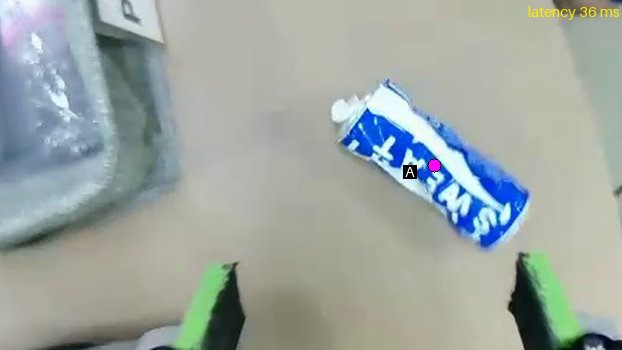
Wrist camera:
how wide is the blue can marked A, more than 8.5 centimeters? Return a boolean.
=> False
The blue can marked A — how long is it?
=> 13.5 centimeters.
